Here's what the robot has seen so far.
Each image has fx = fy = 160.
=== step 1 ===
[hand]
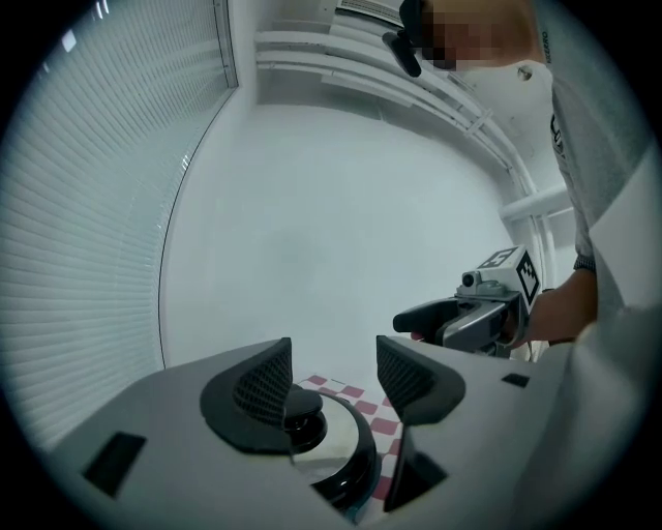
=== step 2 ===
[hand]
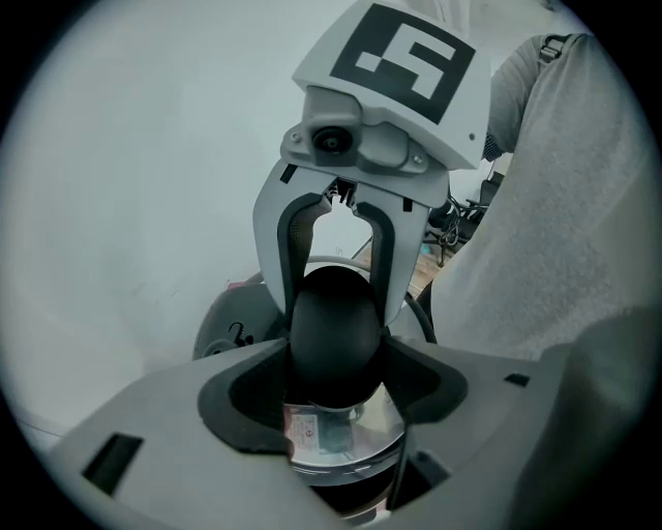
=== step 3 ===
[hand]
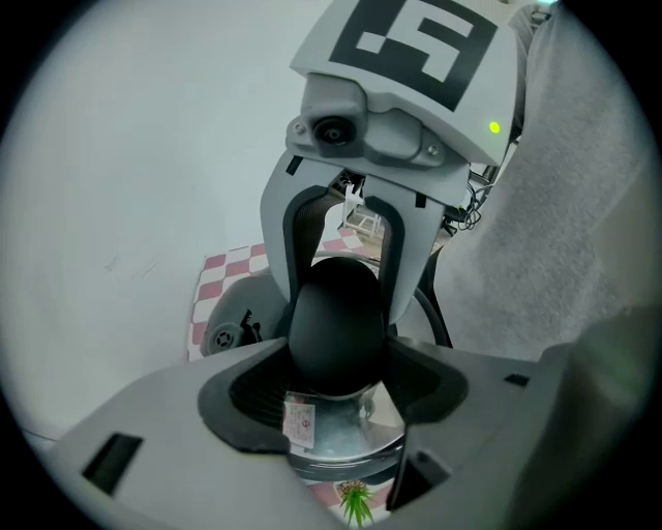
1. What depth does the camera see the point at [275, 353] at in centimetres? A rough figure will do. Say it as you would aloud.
Seven centimetres
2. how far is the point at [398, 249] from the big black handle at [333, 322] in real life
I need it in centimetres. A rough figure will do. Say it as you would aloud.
Six centimetres
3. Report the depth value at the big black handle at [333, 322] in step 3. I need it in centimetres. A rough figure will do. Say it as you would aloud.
Nine centimetres
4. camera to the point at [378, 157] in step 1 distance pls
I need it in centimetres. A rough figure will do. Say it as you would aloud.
Ninety-five centimetres
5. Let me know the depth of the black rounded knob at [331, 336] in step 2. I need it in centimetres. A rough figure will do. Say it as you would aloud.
Eight centimetres
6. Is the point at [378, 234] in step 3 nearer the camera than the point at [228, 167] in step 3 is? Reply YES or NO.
NO
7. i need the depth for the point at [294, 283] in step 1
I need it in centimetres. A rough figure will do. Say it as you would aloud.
Seventy-two centimetres
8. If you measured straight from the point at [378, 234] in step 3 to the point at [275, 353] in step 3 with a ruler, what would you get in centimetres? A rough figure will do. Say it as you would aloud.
Two hundred four centimetres
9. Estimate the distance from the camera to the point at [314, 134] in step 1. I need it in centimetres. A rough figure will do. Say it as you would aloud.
Eighty-eight centimetres
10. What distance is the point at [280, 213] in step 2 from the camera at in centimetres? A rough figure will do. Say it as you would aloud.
Ten centimetres
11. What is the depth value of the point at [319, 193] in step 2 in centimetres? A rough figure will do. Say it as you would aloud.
Ten centimetres
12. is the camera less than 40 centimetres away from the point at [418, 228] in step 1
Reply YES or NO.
NO
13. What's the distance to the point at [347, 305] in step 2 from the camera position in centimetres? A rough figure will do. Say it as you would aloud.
Nine centimetres
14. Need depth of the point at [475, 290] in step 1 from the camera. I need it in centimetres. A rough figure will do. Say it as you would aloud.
Fourteen centimetres
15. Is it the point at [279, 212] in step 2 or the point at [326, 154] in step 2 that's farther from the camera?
The point at [279, 212] in step 2
